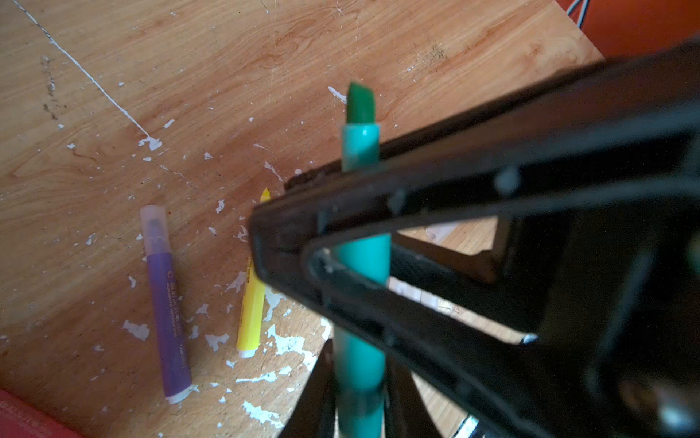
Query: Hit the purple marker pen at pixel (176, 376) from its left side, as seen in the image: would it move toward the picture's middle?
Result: yes
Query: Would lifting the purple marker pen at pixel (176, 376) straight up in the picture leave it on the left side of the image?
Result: yes
